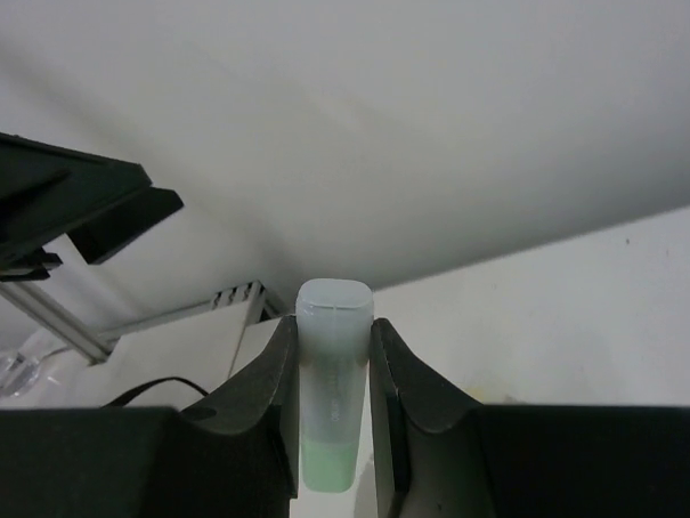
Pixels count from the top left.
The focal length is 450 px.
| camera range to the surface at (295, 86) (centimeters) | 50.8 |
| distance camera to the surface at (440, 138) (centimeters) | 53.4 |
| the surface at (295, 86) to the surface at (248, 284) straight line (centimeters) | 32.7 |
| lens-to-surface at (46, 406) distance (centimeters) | 71.4 |
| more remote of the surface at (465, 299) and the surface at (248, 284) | surface at (248, 284) |
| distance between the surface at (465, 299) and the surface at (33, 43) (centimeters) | 56.3 |
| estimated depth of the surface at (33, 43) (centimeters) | 50.5 |
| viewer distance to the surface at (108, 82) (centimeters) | 52.5 |
